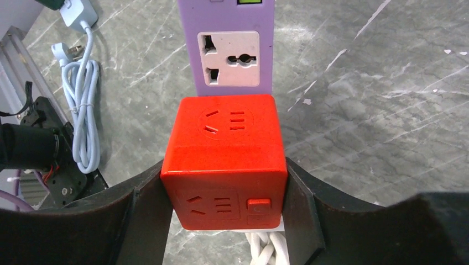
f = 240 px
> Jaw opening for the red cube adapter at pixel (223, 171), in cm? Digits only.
5.7
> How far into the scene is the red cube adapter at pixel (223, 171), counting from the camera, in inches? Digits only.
4.3
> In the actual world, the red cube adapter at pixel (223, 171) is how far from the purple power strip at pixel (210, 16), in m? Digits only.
0.078
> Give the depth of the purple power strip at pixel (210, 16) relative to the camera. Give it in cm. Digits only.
12.2
